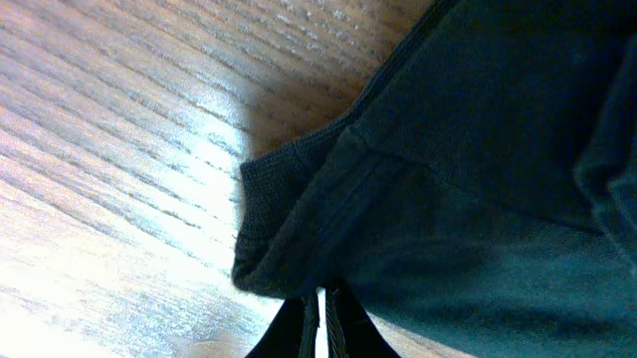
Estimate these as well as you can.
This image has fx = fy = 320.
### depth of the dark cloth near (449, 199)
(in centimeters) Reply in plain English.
Approximately 8.5cm.

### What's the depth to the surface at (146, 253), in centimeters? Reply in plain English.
About 9.6cm.

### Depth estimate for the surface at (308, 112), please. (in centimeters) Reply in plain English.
The depth is 7.9cm.

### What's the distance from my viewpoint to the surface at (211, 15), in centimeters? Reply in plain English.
The surface at (211, 15) sits about 7.2cm away.

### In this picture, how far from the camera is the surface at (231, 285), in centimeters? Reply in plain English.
That's 9.9cm.

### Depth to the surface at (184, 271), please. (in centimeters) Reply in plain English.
Close to 9.8cm.

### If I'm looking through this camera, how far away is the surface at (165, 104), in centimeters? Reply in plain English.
That's 8.0cm.

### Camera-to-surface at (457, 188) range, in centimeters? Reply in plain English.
I'd say 8.4cm.

